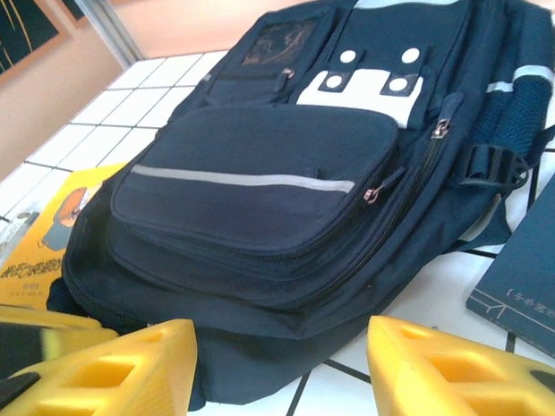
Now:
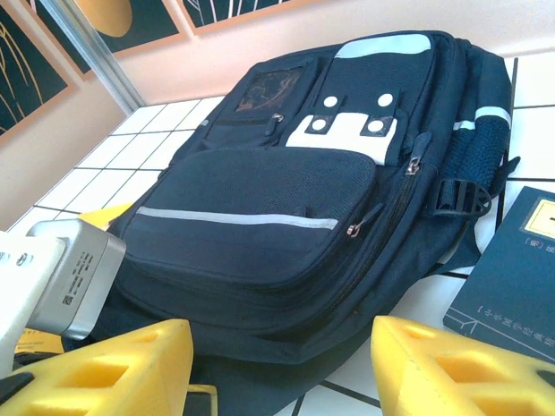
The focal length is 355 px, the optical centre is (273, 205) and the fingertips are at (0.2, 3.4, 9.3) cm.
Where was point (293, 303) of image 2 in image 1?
[300, 272]
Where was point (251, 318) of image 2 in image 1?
[253, 287]
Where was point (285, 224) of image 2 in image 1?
[294, 185]
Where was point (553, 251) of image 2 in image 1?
out of view
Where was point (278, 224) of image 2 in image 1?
[287, 185]
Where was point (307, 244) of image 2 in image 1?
[319, 208]
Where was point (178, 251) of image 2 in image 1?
[175, 213]
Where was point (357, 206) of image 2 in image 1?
[376, 169]
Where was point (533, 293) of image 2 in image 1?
out of view
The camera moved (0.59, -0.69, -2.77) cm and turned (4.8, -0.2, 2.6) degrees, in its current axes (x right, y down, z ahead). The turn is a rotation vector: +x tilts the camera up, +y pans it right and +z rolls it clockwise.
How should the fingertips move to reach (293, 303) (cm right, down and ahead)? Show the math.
Match in image 1: (300, 272)
Lens distortion: small
Corrected for the turn = (300, 272) rotated by (-4.8, 0.2, -2.6) degrees = (306, 302)
Disparity in x = 306 - 293 = 13 px
Pixels from centre = 306 - 273 = 33 px
Depth = (focal length * move right - pixels from centre * move ahead) / disparity = (355 * 0.59 - 33 * (-2.77)) / 13 = (209.45 - (-91.41)) / 13 = 300.86 / 13 = 23.1 cm
Right of the camera = (x - centre x) * depth / focal length = (293 - 273) * 23.1 / 355 = 1.3 cm
Down from the camera = (y - centre y) * depth / focal length = (303 - 205) * 23.1 / 355 = 6.4 cm
From the fingertips = (right, down, depth) - fingertips = (1.3, 6.4, 23.1) - (0.2, 3.4, 9.3) = (1.1, 3.0, 13.8) cm
Would the fingertips close on that exact spot? no
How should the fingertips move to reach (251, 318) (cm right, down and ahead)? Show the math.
Match in image 1: (253, 287)
Lens distortion: small
Corrected for the turn = (253, 287) rotated by (-4.8, 0.2, -2.6) degrees = (258, 320)
Disparity in x = 258 - 251 = 7 px, too small to triangulate
Depth by eye ~ 22.9 cm
Right of the camera = (x - centre x) * depth / focal length = (251 - 273) * 22.9 / 355 = -1.4 cm
Down from the camera = (y - centre y) * depth / focal length = (318 - 205) * 22.9 / 355 = 7.3 cm
From the fingertips = (right, down, depth) - fingertips = (-1.4, 7.3, 22.9) - (0.2, 3.4, 9.3) = (-1.6, 3.9, 13.6) cm
Would the fingertips close on that exact spot? no
